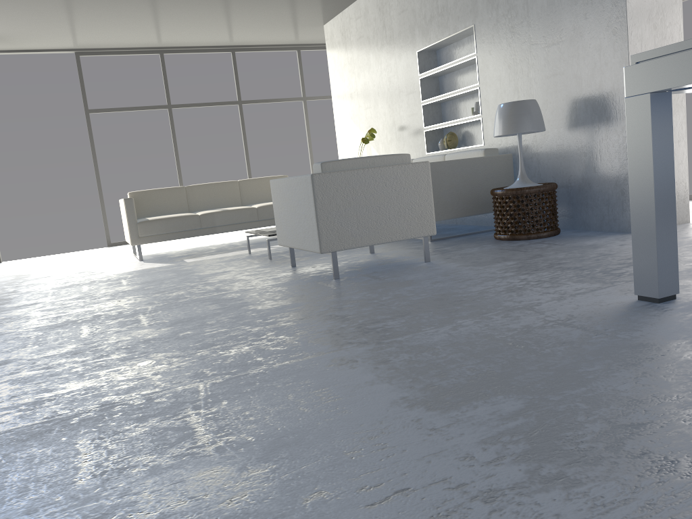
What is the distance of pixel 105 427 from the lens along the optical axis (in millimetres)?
1520

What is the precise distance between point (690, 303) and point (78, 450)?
1929 mm

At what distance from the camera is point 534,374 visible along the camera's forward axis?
5.08 feet

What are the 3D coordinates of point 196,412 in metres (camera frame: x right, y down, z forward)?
(-0.39, 0.40, 1.55)

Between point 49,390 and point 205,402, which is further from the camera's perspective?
point 49,390

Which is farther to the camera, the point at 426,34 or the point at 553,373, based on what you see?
the point at 426,34

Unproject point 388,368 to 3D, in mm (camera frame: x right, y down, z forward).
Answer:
(121, 314, 1723)

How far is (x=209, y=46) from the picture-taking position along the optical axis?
26.5ft

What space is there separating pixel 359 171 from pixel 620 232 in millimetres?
1831

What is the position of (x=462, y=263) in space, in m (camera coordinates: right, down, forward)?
(0.66, 0.02, 3.40)

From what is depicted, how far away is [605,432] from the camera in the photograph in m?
1.19

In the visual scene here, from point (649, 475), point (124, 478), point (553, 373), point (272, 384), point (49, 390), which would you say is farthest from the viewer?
point (49, 390)

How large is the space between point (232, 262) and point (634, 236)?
10.4 feet

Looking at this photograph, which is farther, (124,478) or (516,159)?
(516,159)

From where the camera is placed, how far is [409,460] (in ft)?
3.82

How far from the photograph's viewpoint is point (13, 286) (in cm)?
476

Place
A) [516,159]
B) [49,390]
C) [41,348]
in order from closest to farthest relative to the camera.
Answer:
1. [49,390]
2. [41,348]
3. [516,159]

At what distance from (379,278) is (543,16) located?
94.3 inches

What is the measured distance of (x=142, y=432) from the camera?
1461 millimetres

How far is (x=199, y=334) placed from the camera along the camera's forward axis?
2.41 m

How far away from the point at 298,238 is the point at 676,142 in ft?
8.23

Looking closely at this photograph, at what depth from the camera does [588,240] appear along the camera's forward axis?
12.2 ft

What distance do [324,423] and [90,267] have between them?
470cm
